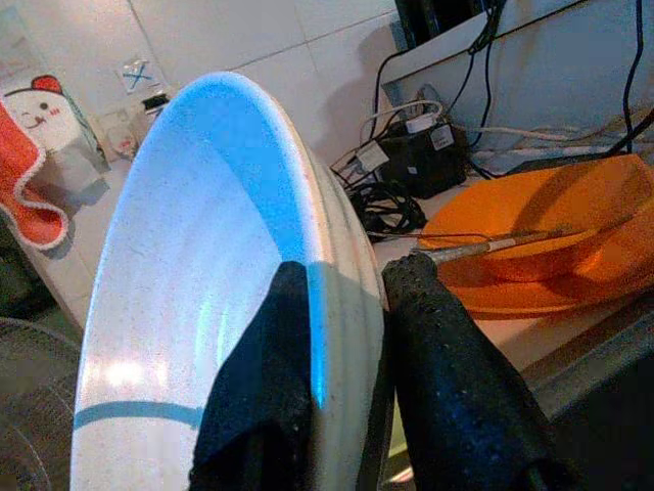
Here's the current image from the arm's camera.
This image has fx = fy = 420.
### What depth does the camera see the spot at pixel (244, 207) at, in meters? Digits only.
0.165

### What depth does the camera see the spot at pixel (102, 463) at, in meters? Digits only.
0.169

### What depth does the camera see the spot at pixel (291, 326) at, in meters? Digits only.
0.064

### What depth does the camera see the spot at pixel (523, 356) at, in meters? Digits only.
0.290

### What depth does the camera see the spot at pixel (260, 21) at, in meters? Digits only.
0.770

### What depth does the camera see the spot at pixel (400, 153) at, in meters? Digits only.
0.709

